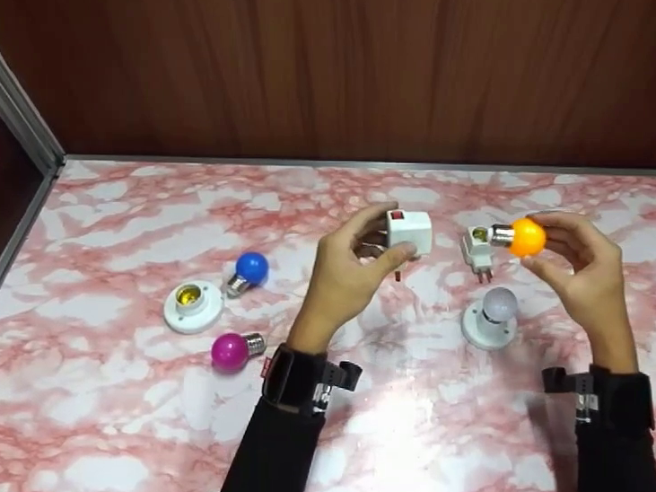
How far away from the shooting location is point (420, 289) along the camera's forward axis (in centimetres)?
67.2

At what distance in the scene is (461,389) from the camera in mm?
577

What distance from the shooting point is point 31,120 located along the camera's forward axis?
825 millimetres

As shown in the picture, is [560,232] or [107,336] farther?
[107,336]

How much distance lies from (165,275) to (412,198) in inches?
15.31

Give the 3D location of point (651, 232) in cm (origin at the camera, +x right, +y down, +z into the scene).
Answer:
(53.5, -2.3, 71.3)

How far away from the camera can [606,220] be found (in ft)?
2.435

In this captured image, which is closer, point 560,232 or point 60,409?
point 560,232

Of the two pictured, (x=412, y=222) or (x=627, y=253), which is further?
(x=627, y=253)

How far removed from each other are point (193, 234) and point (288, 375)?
14.77 inches

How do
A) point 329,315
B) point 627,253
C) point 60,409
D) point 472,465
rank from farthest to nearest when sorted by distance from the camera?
point 627,253 > point 60,409 > point 472,465 > point 329,315

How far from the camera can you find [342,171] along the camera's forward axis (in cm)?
82.8

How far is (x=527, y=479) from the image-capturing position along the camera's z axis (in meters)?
0.507

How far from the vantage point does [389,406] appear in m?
0.570

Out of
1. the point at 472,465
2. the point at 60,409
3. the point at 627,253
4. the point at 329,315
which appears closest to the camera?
the point at 329,315

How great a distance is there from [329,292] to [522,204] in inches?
17.96

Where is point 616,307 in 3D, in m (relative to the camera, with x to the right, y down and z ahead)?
(0.286, 0.061, 0.432)

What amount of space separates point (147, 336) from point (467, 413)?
0.421 m

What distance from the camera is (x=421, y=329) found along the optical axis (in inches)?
24.87

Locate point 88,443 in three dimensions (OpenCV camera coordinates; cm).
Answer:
(-26.4, 22.1, 57.2)

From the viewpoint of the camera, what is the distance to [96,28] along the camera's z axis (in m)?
0.722

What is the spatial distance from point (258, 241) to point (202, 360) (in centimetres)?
19.6

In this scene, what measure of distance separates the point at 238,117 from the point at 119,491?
55.5 centimetres
